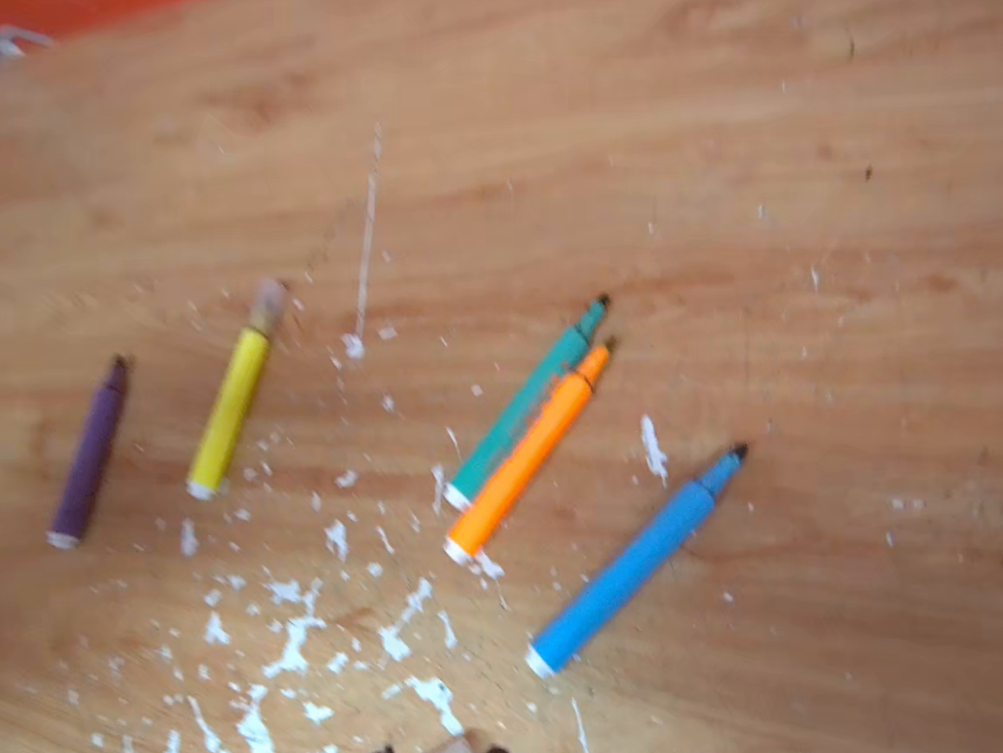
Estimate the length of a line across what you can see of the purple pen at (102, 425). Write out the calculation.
Real size ≈ 12.6 cm
Edges: (62, 548), (125, 357)
Size in the image = √((125 − 62)² + (548 − 357)²) = 201 px
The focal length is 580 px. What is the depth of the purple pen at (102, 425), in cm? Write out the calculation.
Depth = focal length × real size / size in the image = 580 × 12.6 / 201 = 36.4 cm
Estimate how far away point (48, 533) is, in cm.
37.2
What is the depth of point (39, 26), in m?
0.648
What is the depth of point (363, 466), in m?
0.311
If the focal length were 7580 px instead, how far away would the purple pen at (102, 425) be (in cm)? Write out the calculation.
Depth = focal length × real size / size in the image = 7580 × 12.6 / 201 = 475.2 cm
